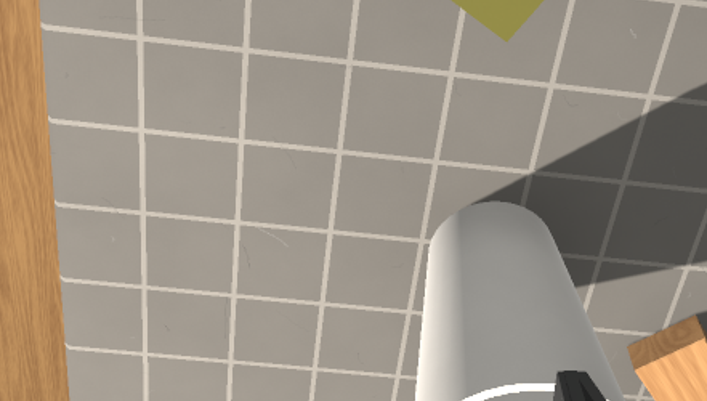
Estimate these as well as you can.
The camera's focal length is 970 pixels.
1. Does the camera see the cup at x=488, y=348 at a greater distance than the spot at x=85, y=226?
a) No
b) Yes
a)
2. What's the depth to the spot at x=266, y=260?
a) 112.7 centimeters
b) 79.3 centimeters
c) 55.9 centimeters
d) 39.3 centimeters
d)
3. Where along the depth axis is the spot at x=143, y=217, counting from the camera?
a) 12.6 centimeters
b) 66.8 centimeters
c) 38.3 centimeters
d) 22.0 centimeters
c)
